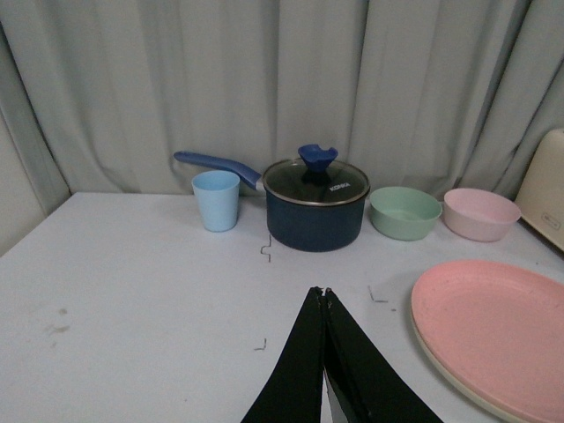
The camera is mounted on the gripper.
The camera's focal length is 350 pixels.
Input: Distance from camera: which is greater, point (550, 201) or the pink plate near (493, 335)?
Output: As for point (550, 201) and the pink plate near (493, 335), the farther away is point (550, 201).
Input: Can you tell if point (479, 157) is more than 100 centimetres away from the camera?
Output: no
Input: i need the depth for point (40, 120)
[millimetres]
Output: Point (40, 120) sits 587 millimetres from the camera.
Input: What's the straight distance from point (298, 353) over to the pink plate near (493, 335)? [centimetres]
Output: The pink plate near (493, 335) lies at a distance from point (298, 353) of about 41.5 centimetres.
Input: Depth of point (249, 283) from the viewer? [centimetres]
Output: Point (249, 283) is at a depth of 48.8 centimetres.
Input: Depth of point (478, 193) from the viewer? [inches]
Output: The estimated depth of point (478, 193) from the camera is 25.3 inches.
